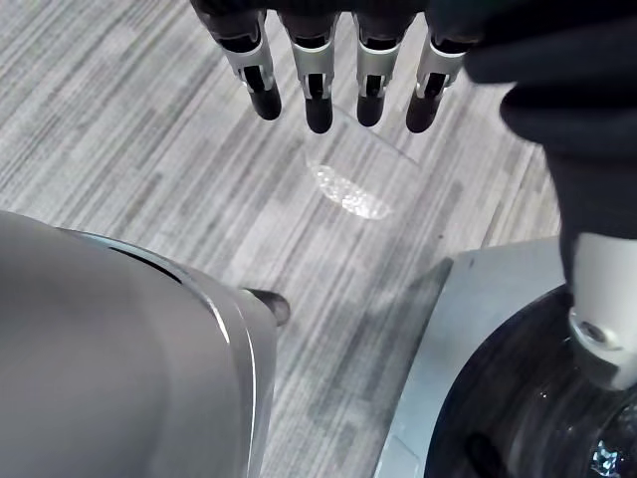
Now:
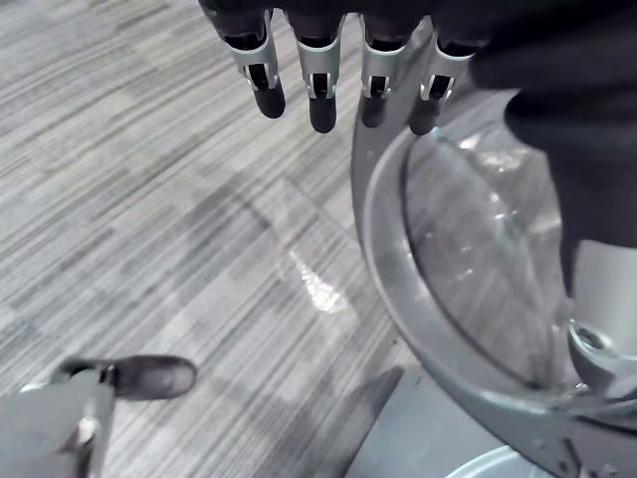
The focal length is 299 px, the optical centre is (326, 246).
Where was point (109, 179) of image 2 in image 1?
[140, 124]
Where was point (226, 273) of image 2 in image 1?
[274, 198]
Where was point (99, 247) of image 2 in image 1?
[153, 192]
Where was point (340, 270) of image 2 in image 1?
[379, 176]
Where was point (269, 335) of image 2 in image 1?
[326, 248]
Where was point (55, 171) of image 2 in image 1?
[87, 125]
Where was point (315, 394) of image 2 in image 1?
[377, 293]
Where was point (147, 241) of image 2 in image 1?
[195, 179]
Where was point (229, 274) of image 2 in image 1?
[277, 198]
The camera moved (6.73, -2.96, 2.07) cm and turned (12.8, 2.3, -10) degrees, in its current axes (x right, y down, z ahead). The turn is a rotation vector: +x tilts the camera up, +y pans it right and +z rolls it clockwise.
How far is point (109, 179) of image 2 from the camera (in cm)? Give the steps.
Match in image 1: (140, 124)
Lens distortion: small
With the camera's turn undone = (140, 124) rotated by (-12.8, -2.3, 10) degrees = (155, 165)
Shift in x = 155 − 109 = 46 px
Pixels from centre = 155 − 326 = -171 px
Depth = (focal length × move right − pixels from centre × move ahead) / shift = (299 × 6.73 − (-171) × 2.07) / 46 = (2012.27 − (-353.97)) / 46 = 2366.24 / 46 = 51.4 cm
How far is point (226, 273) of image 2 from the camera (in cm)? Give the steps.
Match in image 1: (274, 198)
Lens distortion: small
With the camera's turn undone = (274, 198) rotated by (-12.8, -2.3, 10) degrees = (266, 256)
Shift in x = 266 − 226 = 40 px
Pixels from centre = 266 − 326 = -60 px
Depth = (focal length × move right − pixels from centre × move ahead) / shift = (299 × 6.73 − (-60) × 2.07) / 40 = (2012.27 − (-124.2)) / 40 = 2136.47 / 40 = 53.4 cm
